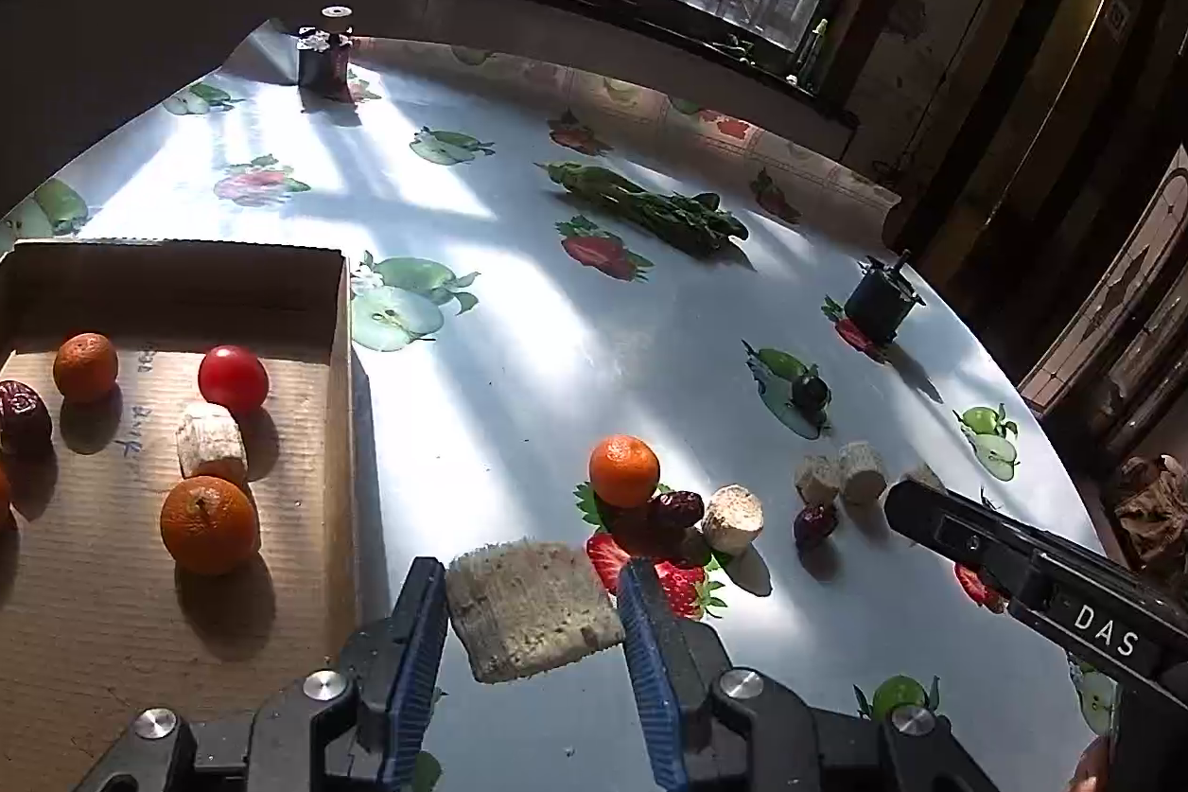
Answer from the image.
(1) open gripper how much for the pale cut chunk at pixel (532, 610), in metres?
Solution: Around 0.031 m
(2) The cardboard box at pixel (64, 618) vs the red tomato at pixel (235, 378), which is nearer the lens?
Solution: The cardboard box
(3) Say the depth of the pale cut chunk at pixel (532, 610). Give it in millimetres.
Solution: Around 102 mm
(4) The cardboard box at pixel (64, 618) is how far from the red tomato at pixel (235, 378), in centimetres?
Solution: Around 12.0 cm
